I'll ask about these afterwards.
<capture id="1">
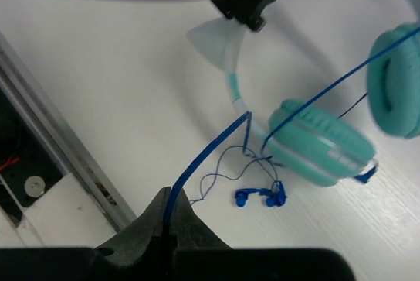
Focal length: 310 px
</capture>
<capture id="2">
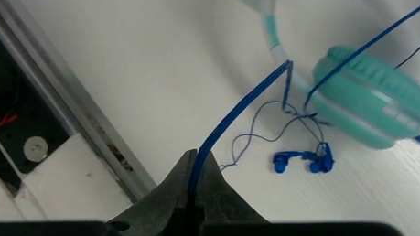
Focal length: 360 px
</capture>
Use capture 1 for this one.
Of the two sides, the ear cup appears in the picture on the right.
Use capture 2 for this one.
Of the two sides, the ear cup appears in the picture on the right.
